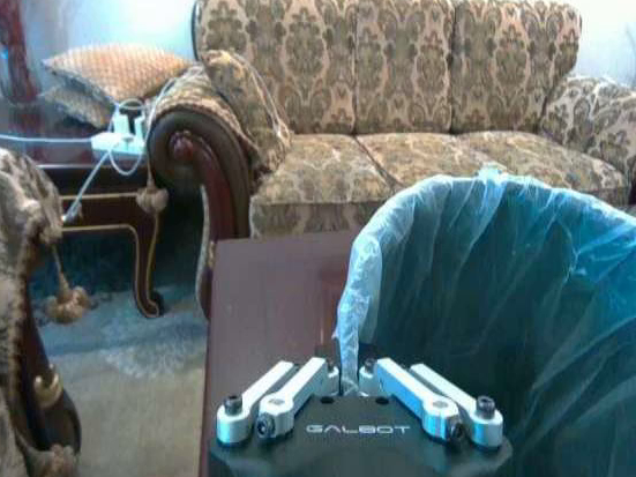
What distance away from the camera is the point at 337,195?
1320 mm

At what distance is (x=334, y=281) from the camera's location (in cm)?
76.8

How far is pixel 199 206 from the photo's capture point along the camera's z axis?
1.386 meters

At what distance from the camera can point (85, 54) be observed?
1.504 meters

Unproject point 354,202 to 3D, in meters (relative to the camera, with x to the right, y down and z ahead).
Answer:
(0.128, -0.097, 1.325)

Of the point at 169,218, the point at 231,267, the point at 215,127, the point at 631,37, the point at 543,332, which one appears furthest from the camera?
the point at 631,37

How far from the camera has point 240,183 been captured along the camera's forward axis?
1.291 metres

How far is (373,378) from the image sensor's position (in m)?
0.173

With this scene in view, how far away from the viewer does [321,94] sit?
69.07 inches

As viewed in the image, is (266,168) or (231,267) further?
(266,168)

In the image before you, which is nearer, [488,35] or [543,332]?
[543,332]

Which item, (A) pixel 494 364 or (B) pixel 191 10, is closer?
(A) pixel 494 364

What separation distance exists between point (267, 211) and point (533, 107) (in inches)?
61.13

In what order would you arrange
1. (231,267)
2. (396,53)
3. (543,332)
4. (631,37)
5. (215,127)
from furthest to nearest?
(631,37)
(396,53)
(215,127)
(231,267)
(543,332)

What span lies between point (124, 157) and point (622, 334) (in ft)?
4.560

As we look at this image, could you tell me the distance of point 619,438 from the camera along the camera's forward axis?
22.9cm

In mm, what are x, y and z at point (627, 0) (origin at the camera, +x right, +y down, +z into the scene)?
(1944, -1122, 2265)

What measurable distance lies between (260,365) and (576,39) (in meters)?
2.217

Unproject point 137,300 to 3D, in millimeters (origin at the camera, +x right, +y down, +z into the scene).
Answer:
(-696, 178, 1450)

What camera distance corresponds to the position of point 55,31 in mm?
1783

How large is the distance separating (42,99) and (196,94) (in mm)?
956

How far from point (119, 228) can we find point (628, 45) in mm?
3084

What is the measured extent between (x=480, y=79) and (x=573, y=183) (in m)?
0.629
